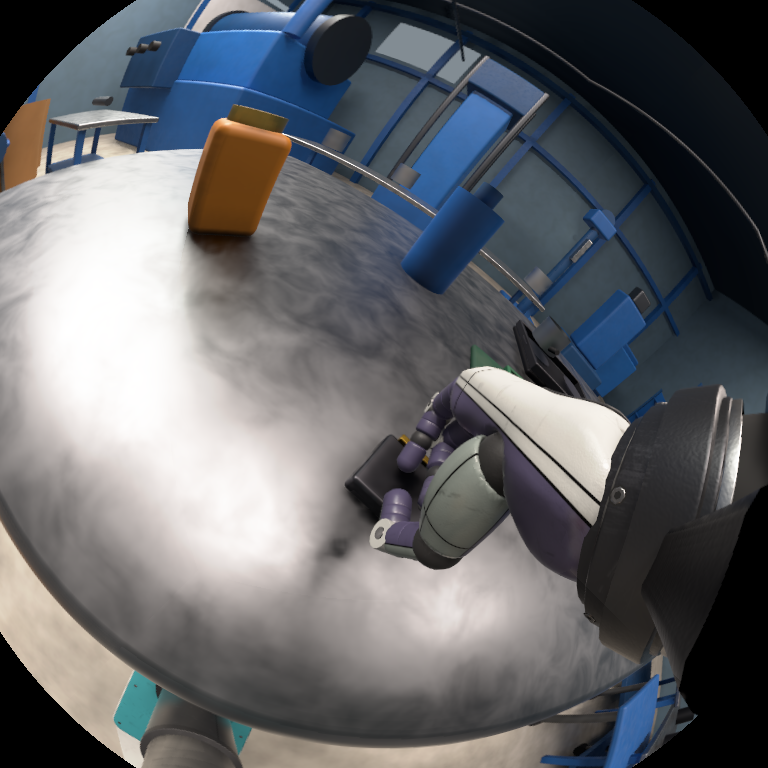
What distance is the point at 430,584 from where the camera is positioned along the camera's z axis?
145 mm

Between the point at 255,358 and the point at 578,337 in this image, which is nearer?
the point at 255,358

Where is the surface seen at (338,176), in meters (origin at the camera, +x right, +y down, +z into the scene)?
(-1.164, -5.308, 5.591)

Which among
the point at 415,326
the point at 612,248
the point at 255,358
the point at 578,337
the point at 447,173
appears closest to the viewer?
the point at 255,358

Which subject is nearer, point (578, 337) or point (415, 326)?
point (415, 326)

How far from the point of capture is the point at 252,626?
0.273 ft

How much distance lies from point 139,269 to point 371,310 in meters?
0.250

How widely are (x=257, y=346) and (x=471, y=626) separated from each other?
0.847 feet

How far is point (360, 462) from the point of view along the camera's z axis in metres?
0.179

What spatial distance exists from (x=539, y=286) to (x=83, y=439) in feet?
9.648

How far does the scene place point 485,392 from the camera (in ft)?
0.319

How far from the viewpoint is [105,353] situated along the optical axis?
111mm

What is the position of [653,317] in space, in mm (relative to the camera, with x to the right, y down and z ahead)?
(7998, -1973, 5200)

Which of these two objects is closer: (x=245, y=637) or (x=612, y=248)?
(x=245, y=637)

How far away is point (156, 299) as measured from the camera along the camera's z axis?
0.511ft

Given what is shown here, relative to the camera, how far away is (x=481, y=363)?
14.10 inches

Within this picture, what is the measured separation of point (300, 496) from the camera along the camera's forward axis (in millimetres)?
143

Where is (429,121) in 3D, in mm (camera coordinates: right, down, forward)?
(606, -3497, 2447)

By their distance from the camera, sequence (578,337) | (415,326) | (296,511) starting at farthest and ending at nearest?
(578,337) > (415,326) > (296,511)

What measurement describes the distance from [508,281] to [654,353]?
5800mm

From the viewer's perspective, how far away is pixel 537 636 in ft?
0.473

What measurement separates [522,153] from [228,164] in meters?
7.486

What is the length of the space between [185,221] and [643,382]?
33.290 feet
